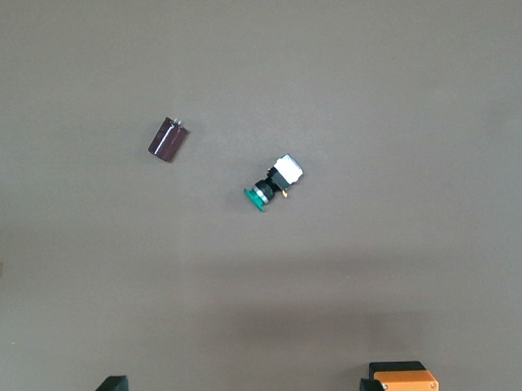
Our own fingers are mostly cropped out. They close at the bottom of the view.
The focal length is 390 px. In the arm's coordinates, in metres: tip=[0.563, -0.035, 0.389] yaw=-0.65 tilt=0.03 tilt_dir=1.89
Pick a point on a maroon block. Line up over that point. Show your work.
Maroon block: pixel (172, 132)
Where the gripper would land: (269, 259)
Offset right in the image ≈ -0.122 m
Offset up in the image ≈ 0.171 m
Image right, in the arm's axes = (cos(yaw), sin(yaw)) = (cos(-0.65), sin(-0.65)) = (0.796, -0.605)
Image up, in the arm's axes = (-sin(yaw), cos(yaw)) = (0.605, 0.796)
Move = offset right × image right + offset up × image up = -0.122 × (0.796, -0.605) + 0.171 × (0.605, 0.796) = (0.006, 0.210) m
Goal = tip + move = (0.563, -0.035) + (0.006, 0.210) = (0.569, 0.175) m
Length of the move = √(0.006² + 0.210²) = 0.210 m
Lined up to begin with (within 0.02 m)? 0.210 ≥ 0.02, so no
